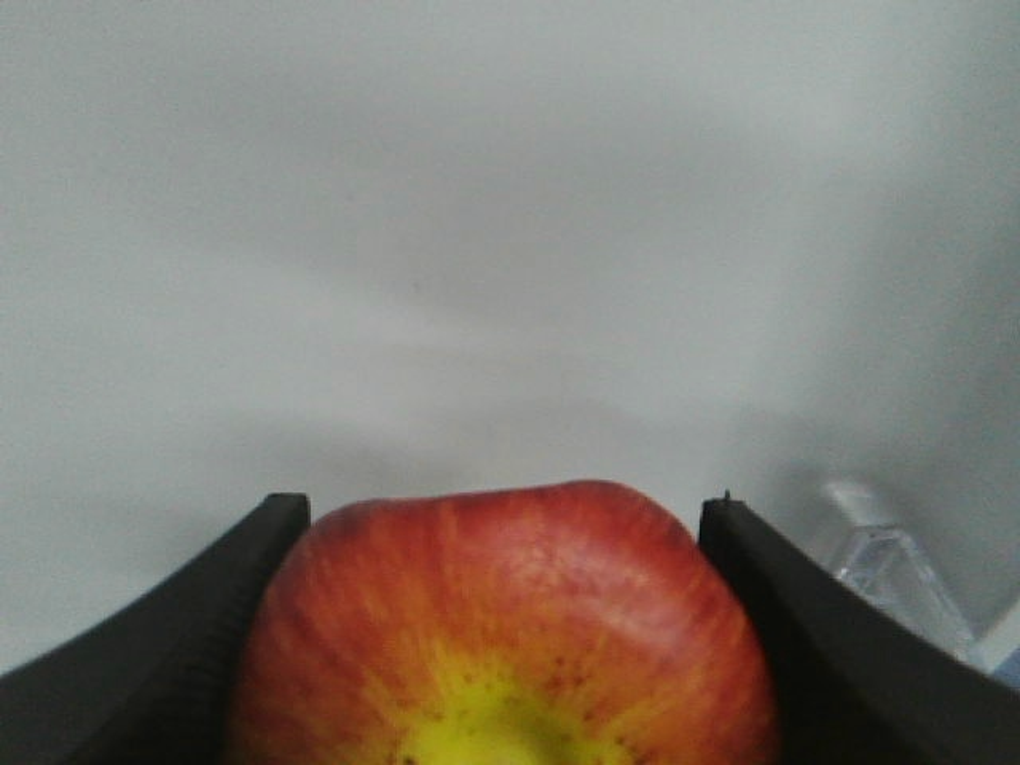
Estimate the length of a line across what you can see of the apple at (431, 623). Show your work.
Actual size: about 5.6 cm
Edge pixels: (254, 623), (749, 623)
Size in pixels = 749 - 254 = 495 px
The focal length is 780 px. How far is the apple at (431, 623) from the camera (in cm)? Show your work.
Distance = focal length * actual size / size in pixels = 780 * 5.6 / 495 = 8.8 cm
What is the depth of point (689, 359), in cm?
17.0
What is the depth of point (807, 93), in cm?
14.5
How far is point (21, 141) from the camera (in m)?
0.143
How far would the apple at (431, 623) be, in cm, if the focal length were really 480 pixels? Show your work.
Distance = focal length * actual size / size in pixels = 480 * 5.6 / 495 = 5.4 cm
